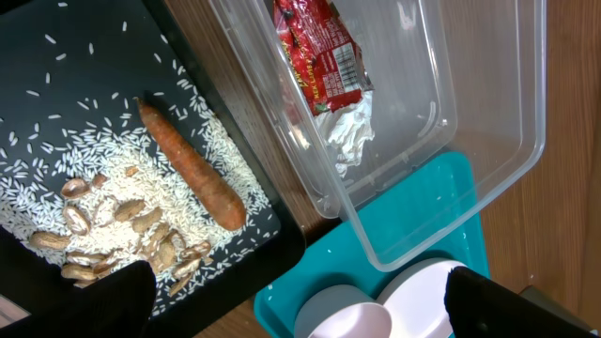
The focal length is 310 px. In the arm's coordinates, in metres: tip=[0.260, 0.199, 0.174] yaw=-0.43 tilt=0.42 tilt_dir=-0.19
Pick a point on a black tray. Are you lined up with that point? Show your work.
Black tray: at (36, 287)
Spot straight below the gripper: (213, 138)
Gap right in the picture ≈ -0.142 m
Gap up in the picture ≈ -0.099 m
Picture right, in the arm's axes = (cos(yaw), sin(yaw)) = (cos(-0.43), sin(-0.43)) = (0.909, -0.417)
Picture up, in the arm's axes = (-sin(yaw), cos(yaw)) = (0.417, 0.909)
Move = gap right * picture right + gap up * picture up = -0.142 * (0.909, -0.417) + (-0.099) * (0.417, 0.909) = (-0.170, -0.031) m
Goal = tip + move = (0.260, 0.199) + (-0.170, -0.031) = (0.090, 0.168) m
Distance to move = sqrt((-0.170)^2 + (-0.031)^2) = 0.173 m
Lined up (within 0.02 m)? 0.173 >= 0.02, so no
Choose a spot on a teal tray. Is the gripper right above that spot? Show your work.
Teal tray: at (334, 264)
Spot straight below the gripper: (213, 138)
Gap right in the picture ≈ 0.123 m
Gap up in the picture ≈ -0.162 m
Picture right, in the arm's axes = (cos(yaw), sin(yaw)) = (cos(-0.43), sin(-0.43)) = (0.909, -0.417)
Picture up, in the arm's axes = (-sin(yaw), cos(yaw)) = (0.417, 0.909)
Move = gap right * picture right + gap up * picture up = 0.123 * (0.909, -0.417) + (-0.162) * (0.417, 0.909) = (0.044, -0.199) m
Goal = tip + move = (0.260, 0.199) + (0.044, -0.199) = (0.304, 0.000) m
Distance to move = sqrt(0.044^2 + (-0.199)^2) = 0.204 m
Lined up (within 0.02 m)? 0.204 >= 0.02, so no
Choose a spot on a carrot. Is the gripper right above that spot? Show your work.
Carrot: at (216, 193)
Spot straight below the gripper: (213, 138)
Gap right in the picture ≈ -0.005 m
Gap up in the picture ≈ -0.039 m
Picture right, in the arm's axes = (cos(yaw), sin(yaw)) = (cos(-0.43), sin(-0.43)) = (0.909, -0.417)
Picture up, in the arm's axes = (-sin(yaw), cos(yaw)) = (0.417, 0.909)
Move = gap right * picture right + gap up * picture up = -0.005 * (0.909, -0.417) + (-0.039) * (0.417, 0.909) = (-0.021, -0.033) m
Goal = tip + move = (0.260, 0.199) + (-0.021, -0.033) = (0.239, 0.166) m
Distance to move = sqrt((-0.021)^2 + (-0.033)^2) = 0.039 m
Lined up (within 0.02 m)? 0.039 >= 0.02, so no
